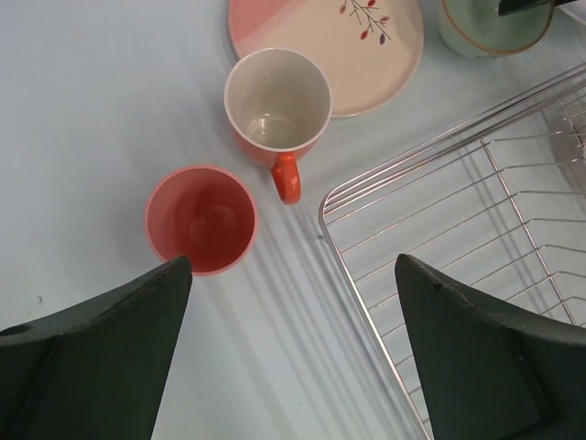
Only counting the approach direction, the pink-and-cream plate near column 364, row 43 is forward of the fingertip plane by 313 millimeters.
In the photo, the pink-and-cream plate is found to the right of the gripper.
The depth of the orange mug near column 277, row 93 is 328 millimeters.
